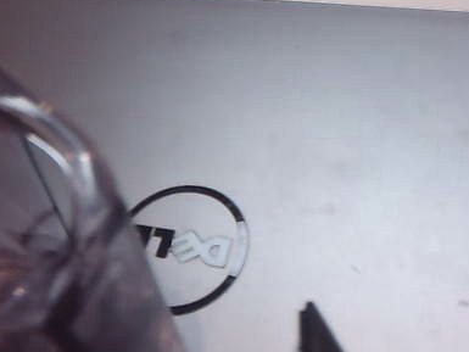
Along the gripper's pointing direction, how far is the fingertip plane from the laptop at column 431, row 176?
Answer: Around 2.8 in
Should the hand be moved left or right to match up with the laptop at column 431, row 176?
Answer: Right
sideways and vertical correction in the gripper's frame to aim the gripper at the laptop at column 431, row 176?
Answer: Right: 2.2 in, down: 1.0 in
